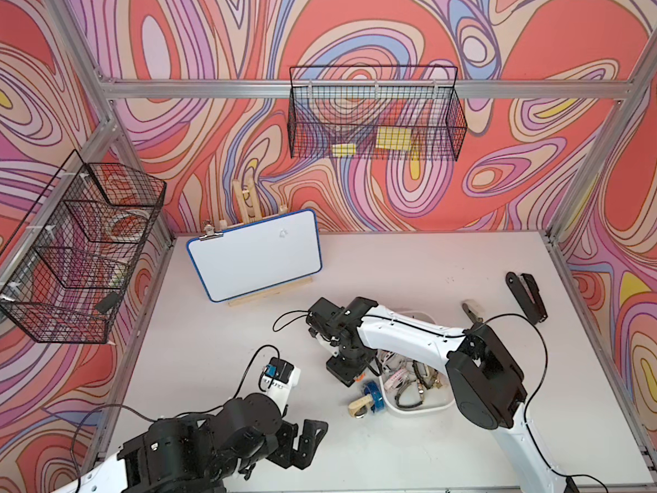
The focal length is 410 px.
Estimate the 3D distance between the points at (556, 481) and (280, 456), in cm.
43.1
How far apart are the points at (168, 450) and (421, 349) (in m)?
0.354
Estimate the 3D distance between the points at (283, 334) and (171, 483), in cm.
46.4
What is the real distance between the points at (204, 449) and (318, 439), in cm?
20.2
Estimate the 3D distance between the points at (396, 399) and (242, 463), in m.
0.439
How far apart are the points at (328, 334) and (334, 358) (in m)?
0.094
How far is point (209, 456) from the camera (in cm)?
48.6
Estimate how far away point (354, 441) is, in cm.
85.3
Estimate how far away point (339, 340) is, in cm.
69.9
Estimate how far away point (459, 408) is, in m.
0.586
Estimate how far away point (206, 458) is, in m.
0.489
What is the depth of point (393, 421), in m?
0.882
